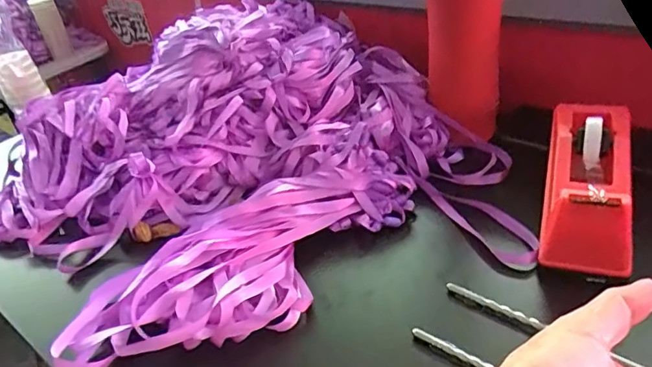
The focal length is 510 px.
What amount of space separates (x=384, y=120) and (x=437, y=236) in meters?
0.14

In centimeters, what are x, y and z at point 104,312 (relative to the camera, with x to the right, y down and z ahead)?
(-16.9, 9.9, 38.9)

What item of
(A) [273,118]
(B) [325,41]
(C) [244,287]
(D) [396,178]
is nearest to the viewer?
(C) [244,287]

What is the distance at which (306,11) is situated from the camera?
0.73 m

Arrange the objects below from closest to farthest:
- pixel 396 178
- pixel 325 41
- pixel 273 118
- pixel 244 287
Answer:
1. pixel 244 287
2. pixel 396 178
3. pixel 273 118
4. pixel 325 41

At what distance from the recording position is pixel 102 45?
1.28 metres

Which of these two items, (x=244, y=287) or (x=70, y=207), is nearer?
(x=244, y=287)

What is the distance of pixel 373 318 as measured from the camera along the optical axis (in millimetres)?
384

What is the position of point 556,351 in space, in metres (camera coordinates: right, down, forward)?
(0.101, 0.074, 0.224)

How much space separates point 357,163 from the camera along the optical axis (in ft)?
1.57

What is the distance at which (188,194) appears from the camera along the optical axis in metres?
0.51

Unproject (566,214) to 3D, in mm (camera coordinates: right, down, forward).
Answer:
(169, 22, 360)

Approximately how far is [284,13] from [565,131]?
1.383 feet

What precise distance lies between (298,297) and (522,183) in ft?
1.00

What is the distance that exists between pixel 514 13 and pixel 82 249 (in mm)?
496

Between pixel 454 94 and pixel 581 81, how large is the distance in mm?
164

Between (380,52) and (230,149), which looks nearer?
(230,149)

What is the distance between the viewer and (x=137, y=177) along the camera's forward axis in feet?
1.62

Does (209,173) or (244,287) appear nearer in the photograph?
(244,287)

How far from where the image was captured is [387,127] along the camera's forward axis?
513mm

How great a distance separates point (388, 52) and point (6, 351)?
148.2cm

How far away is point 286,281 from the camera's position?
391 millimetres

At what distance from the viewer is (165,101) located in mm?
534
